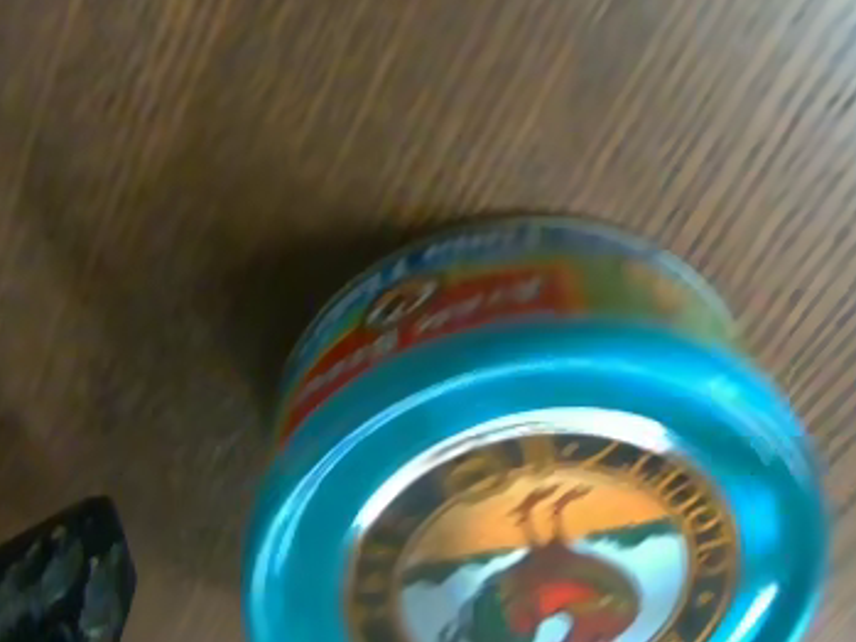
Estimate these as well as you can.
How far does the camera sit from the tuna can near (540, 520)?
0.094 m
